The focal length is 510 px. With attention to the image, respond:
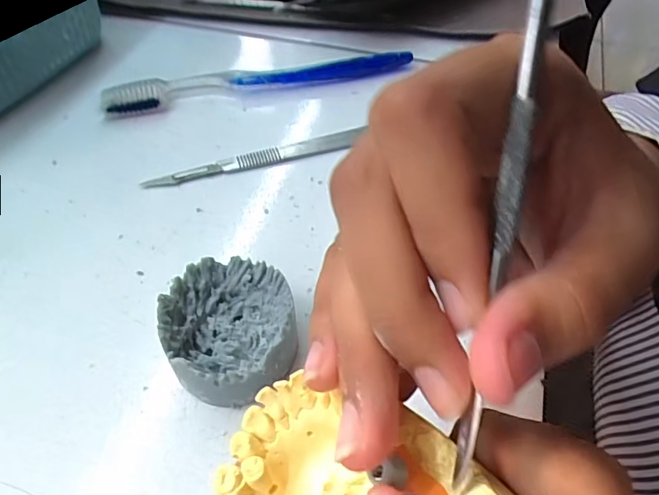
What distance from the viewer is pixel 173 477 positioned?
0.577 feet

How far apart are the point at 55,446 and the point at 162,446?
3.8 cm

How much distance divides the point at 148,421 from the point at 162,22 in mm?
293

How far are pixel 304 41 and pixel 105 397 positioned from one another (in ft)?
0.86

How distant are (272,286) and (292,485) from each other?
0.09 m

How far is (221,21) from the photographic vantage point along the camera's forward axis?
1.181 feet

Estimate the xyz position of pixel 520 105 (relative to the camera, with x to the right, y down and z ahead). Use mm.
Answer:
(37, -28, 99)

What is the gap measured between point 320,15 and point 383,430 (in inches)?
12.61

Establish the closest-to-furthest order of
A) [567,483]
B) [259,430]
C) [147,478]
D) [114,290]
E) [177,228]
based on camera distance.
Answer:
1. [567,483]
2. [259,430]
3. [147,478]
4. [114,290]
5. [177,228]

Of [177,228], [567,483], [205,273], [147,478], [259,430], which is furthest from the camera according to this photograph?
[177,228]

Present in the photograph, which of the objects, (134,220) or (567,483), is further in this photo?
(134,220)

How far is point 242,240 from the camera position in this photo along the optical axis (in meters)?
0.24

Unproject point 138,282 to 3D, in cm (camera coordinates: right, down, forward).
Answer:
(-8.5, 1.6, 22.5)

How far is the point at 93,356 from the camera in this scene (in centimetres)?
20.3

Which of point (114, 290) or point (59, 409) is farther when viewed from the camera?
point (114, 290)

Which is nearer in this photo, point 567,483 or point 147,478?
point 567,483

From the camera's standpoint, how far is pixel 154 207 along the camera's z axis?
9.89 inches

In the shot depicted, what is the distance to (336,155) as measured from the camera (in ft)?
0.91

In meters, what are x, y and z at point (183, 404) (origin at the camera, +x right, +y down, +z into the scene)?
(-0.055, 0.059, 0.191)

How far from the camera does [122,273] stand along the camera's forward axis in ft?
0.75

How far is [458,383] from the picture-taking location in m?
0.09

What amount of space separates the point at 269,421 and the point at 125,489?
83 millimetres

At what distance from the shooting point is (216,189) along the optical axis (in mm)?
261
